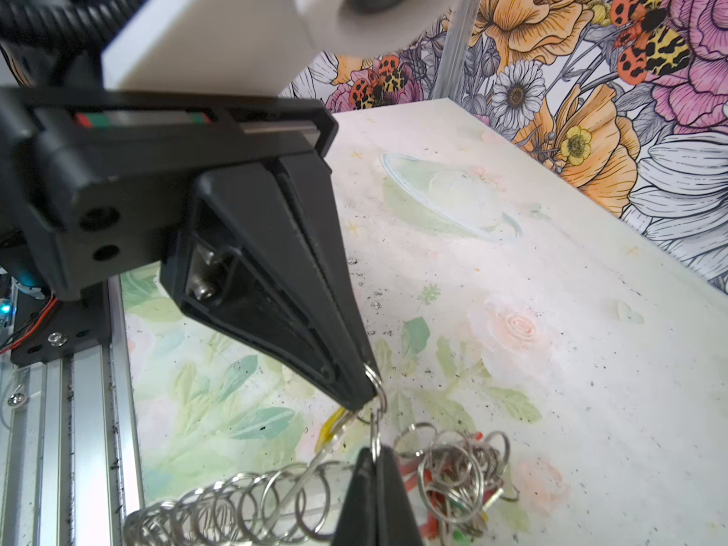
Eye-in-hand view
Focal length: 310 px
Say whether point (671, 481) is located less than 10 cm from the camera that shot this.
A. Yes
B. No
B.
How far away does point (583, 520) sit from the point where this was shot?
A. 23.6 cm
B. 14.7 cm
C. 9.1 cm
A.
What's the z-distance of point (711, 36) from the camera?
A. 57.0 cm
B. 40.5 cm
B.
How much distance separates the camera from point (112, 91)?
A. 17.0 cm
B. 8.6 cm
B.
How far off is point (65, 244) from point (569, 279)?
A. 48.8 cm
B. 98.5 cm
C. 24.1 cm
A.
